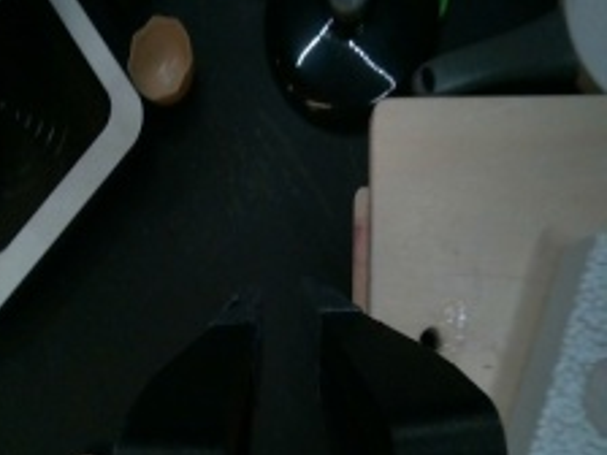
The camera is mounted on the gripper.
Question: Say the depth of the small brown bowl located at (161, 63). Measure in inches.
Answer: 12.4 in

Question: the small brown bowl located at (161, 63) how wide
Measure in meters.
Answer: 0.050 m

